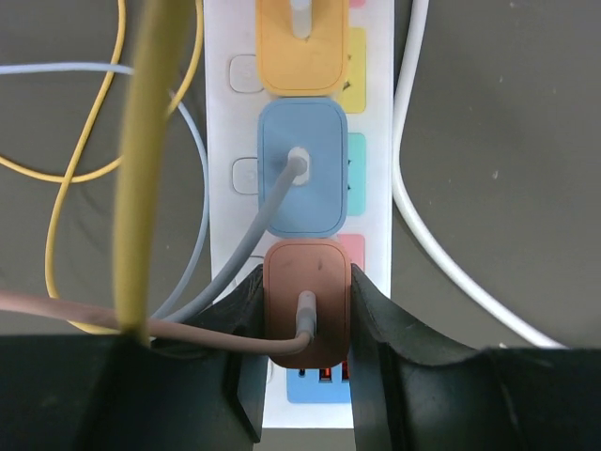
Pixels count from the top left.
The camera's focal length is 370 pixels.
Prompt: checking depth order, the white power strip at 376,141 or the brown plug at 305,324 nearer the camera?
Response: It's the brown plug.

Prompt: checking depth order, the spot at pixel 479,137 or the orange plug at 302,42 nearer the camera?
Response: It's the orange plug at 302,42.

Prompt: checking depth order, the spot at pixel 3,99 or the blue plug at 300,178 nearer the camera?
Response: It's the blue plug at 300,178.

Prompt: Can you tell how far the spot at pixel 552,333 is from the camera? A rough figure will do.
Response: Estimated at 19 cm.

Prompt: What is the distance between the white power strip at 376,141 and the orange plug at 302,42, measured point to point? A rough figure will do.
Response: Somewhere around 6 cm.

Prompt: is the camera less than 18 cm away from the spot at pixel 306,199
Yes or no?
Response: Yes.

